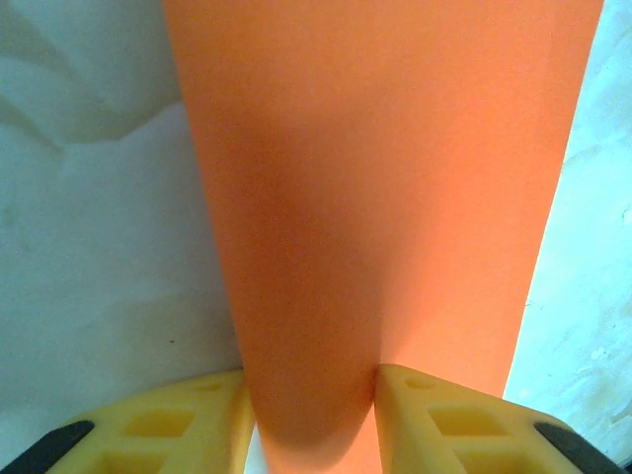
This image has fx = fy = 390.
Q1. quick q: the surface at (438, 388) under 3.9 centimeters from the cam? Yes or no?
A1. No

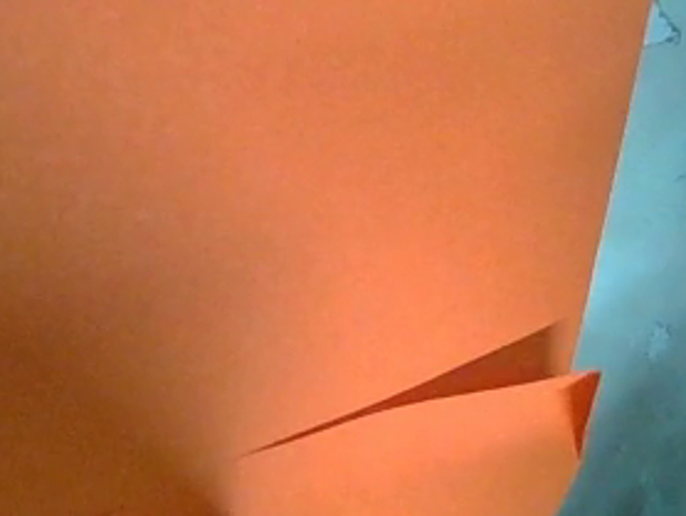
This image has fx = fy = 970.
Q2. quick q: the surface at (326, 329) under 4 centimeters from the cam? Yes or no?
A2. No

